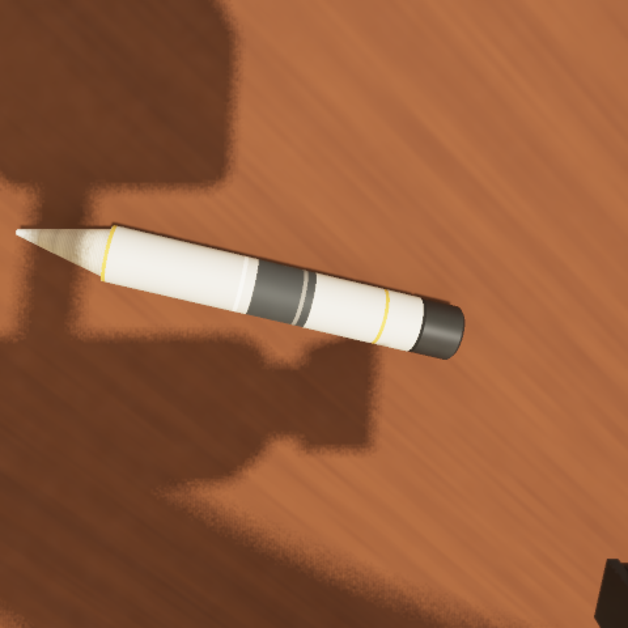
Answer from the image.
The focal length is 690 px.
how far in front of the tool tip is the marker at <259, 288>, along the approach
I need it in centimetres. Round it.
About 10 cm.
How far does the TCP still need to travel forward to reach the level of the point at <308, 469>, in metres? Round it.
About 0.12 m.
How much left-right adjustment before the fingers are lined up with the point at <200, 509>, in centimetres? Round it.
Left: 1 cm.
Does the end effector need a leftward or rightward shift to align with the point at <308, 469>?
Right.
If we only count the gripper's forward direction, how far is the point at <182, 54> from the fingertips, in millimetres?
About 117 mm.
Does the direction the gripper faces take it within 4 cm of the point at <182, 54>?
No.
